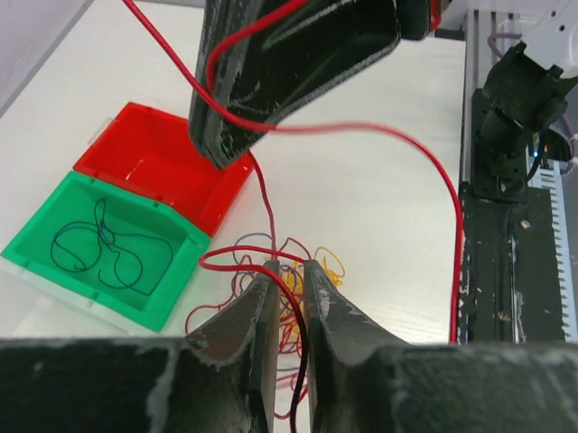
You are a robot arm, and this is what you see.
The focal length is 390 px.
Aligning the TCP with the green tray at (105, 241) requires a shift to the left.
The along-axis distance from the fingertips to the green tray works out to 211 mm.
